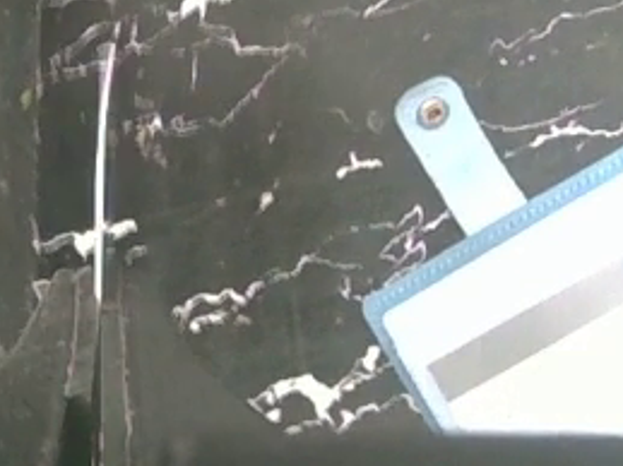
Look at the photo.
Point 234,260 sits 37.6 cm from the camera.
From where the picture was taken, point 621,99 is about 35.6 cm away.
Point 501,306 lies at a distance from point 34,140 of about 20.6 cm.
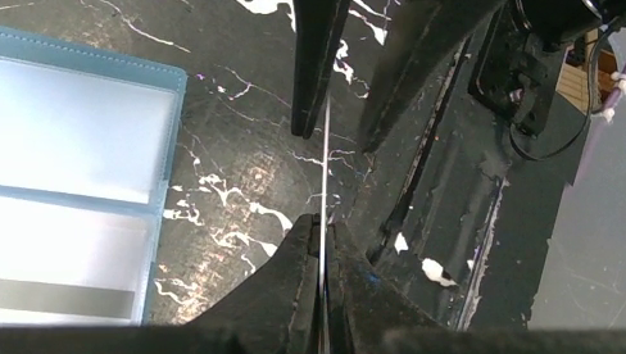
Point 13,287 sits 24.7 cm from the camera.
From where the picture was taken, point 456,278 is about 36.6 cm away.
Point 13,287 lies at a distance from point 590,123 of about 42.0 cm.
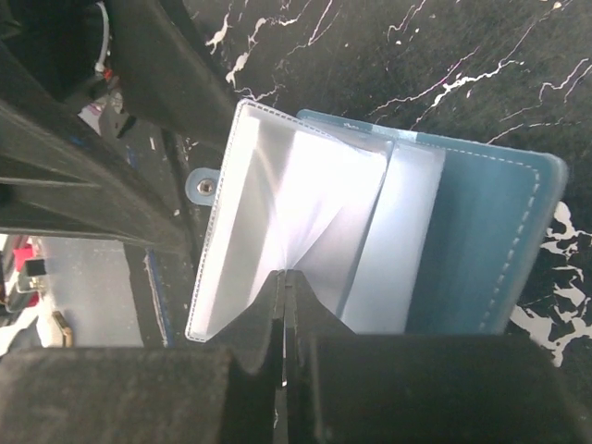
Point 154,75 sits 17.6 cm from the camera.
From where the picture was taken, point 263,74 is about 24.1 cm away.
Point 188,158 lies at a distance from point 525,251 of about 25.5 cm.
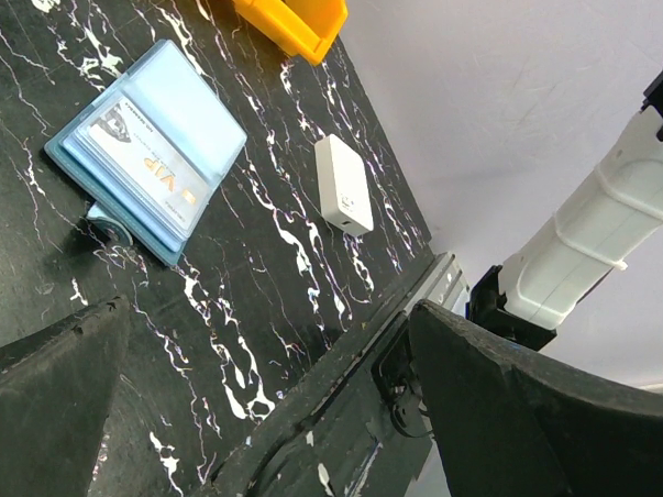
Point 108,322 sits 12.5 cm from the camera.
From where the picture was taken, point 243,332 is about 34.2 cm away.
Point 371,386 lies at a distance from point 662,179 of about 28.8 cm.
